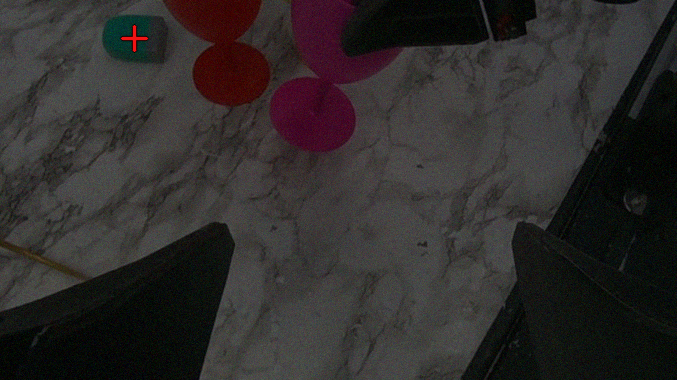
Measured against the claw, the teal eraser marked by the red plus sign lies left.
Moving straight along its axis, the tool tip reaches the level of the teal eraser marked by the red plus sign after 309 mm.
